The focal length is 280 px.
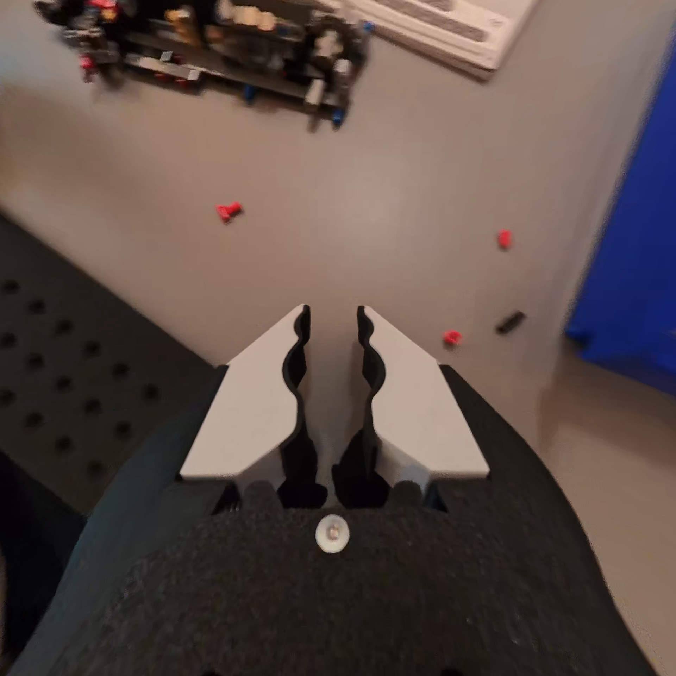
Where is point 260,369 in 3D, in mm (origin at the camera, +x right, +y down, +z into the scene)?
(-25, 10, 92)

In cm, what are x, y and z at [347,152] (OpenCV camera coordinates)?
(0.7, -12.5, 19.1)

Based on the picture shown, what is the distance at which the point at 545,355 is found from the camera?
6.65 inches

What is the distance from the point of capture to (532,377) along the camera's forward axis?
6.60 inches

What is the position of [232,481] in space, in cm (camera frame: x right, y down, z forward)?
(-2.3, 3.2, 6.2)

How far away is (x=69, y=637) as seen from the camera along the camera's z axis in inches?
1.64

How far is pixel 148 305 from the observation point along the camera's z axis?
18.2 centimetres

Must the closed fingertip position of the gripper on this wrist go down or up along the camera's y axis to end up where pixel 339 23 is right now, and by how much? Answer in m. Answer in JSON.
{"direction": "up", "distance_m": 0.177}

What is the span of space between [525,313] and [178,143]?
255mm

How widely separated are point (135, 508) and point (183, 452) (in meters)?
0.013

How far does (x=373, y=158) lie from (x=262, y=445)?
0.194 m

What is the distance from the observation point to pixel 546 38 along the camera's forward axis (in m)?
0.194

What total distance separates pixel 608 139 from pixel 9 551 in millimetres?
521

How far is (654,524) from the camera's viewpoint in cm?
15.5

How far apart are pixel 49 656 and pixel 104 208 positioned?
0.766 ft

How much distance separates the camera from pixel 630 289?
0.129 meters

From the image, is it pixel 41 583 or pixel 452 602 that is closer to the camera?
pixel 452 602

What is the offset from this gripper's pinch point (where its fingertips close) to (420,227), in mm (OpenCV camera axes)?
(54, -56, 30)

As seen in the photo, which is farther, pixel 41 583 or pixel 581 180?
pixel 41 583

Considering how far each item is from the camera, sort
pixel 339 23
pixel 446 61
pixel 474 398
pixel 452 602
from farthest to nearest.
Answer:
pixel 446 61 → pixel 339 23 → pixel 474 398 → pixel 452 602

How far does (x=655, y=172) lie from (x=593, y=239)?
3.8 cm

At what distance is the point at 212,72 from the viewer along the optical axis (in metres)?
0.193

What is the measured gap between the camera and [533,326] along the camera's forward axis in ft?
0.562

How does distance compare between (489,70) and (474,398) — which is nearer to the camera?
(474,398)

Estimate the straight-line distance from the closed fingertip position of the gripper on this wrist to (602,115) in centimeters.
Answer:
22.0

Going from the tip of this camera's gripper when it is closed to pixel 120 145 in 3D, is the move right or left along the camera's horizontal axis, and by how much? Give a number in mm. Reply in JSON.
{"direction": "left", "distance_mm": 150}

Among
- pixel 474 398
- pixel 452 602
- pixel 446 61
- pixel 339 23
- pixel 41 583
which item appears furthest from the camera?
pixel 41 583
